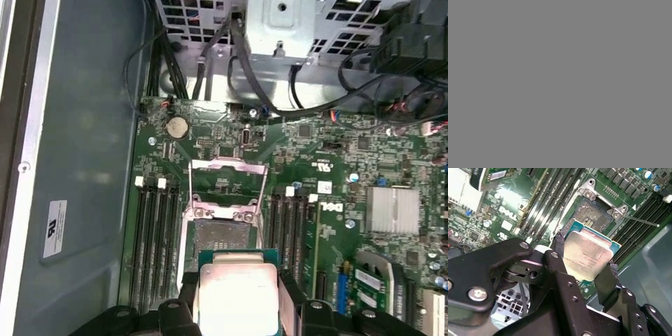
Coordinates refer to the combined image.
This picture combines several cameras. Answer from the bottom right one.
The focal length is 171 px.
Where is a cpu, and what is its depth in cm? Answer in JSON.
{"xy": [590, 249], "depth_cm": 14.0}
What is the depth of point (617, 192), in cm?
21.5
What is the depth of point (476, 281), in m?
0.065
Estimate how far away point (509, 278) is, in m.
0.100
